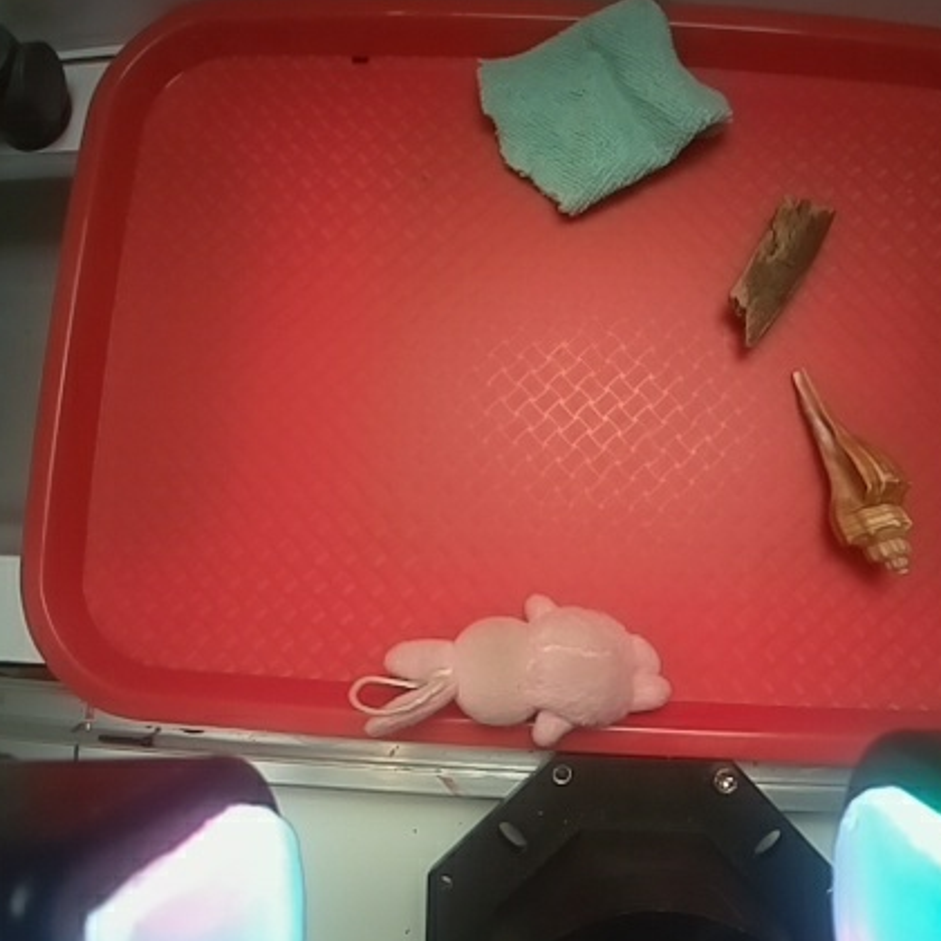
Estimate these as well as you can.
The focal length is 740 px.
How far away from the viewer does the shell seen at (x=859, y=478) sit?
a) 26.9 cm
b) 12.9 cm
a) 26.9 cm

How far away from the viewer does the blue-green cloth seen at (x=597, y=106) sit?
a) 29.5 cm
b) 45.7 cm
a) 29.5 cm

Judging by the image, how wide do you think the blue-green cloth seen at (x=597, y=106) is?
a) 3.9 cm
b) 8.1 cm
b) 8.1 cm

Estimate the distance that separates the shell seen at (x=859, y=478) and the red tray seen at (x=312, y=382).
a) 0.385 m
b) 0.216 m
b) 0.216 m

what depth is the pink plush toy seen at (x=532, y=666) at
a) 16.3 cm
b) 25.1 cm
b) 25.1 cm

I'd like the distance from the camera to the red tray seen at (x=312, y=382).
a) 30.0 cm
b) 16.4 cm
a) 30.0 cm

